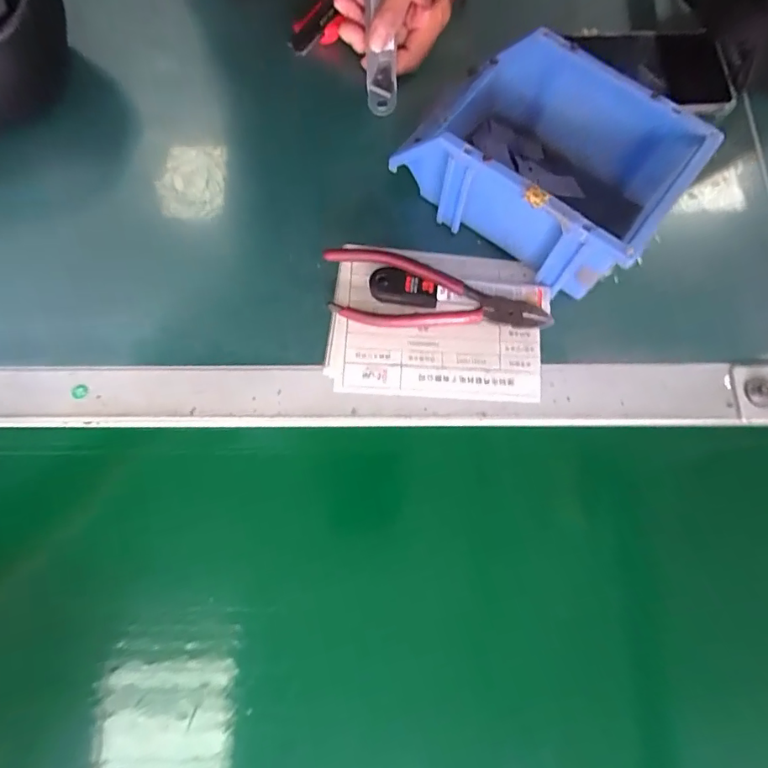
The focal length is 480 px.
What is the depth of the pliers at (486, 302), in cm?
34.0
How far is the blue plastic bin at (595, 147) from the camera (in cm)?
34.1
